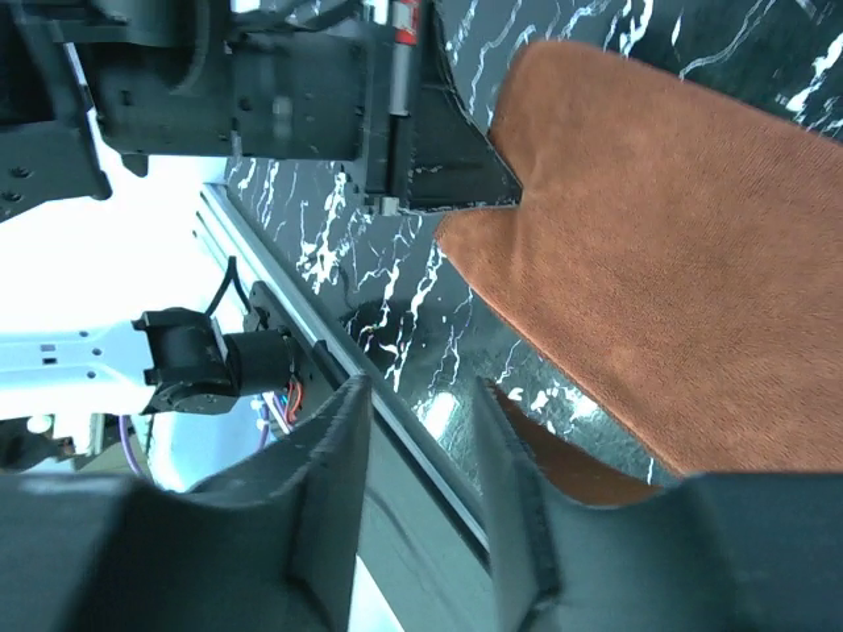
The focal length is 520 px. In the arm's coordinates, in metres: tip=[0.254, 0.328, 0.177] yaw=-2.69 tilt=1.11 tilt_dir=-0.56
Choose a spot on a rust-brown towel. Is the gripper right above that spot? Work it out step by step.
Rust-brown towel: at (665, 260)
Where the gripper would land: (643, 358)
Offset right in the picture: about 0.011 m
Offset up in the picture: about 0.046 m
Picture right, in the arm's axes = (cos(yaw), sin(yaw)) = (cos(-2.69), sin(-2.69)) = (-0.900, -0.436)
Picture up, in the arm's axes = (-sin(yaw), cos(yaw)) = (0.436, -0.900)
Move = offset right * picture right + offset up * picture up = 0.011 * (-0.900, -0.436) + 0.046 * (0.436, -0.900) = (0.010, -0.046) m
New position = tip + move = (0.254, 0.328) + (0.010, -0.046) = (0.264, 0.282) m
Length of the move = sqrt(0.010^2 + (-0.046)^2) = 0.047 m
Lined up (within 0.02 m)? 0.047 >= 0.02, so no
